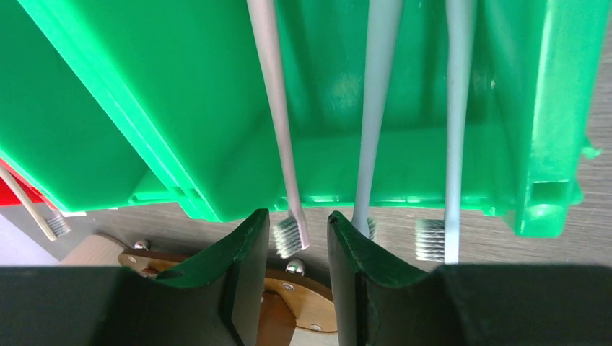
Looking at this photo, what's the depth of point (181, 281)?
6.5 centimetres
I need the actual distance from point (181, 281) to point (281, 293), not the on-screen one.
23.9 centimetres
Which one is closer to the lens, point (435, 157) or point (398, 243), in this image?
Point (435, 157)
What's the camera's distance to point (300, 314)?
30.8 centimetres
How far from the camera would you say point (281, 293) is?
28.8 centimetres
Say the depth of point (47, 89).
17.5 centimetres
